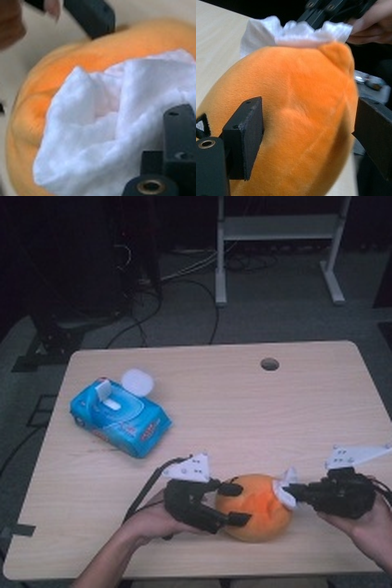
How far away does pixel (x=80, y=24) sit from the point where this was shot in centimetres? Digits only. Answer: 18.3
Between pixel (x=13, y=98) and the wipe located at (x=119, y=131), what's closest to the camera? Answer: wipe located at (x=119, y=131)
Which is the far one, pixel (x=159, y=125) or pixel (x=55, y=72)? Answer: pixel (x=55, y=72)
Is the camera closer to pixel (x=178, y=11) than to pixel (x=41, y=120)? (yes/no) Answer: No.
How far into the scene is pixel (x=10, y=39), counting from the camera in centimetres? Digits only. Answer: 24.8
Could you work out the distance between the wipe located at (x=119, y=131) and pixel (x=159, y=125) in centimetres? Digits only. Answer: 1.2
